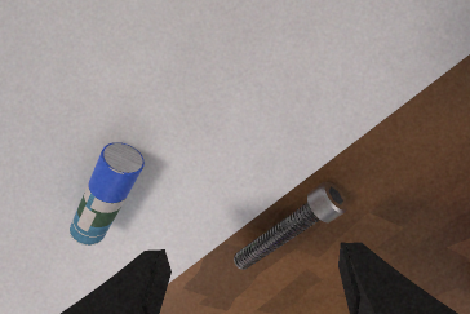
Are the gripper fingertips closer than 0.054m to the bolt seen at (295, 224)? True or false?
true
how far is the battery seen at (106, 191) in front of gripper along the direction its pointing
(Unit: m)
0.023m
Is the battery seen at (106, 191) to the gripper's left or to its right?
left
